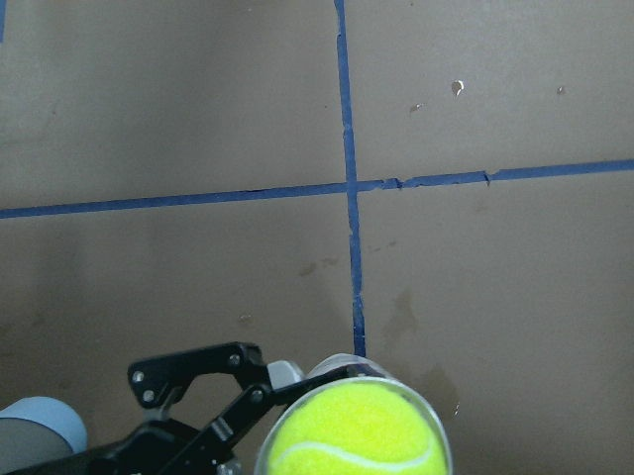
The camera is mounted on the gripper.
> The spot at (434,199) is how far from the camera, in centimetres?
The camera is 43.2 cm from the spot at (434,199).
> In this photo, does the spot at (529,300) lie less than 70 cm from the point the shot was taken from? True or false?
True
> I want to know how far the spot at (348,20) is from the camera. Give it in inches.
Roughly 18.6 in.
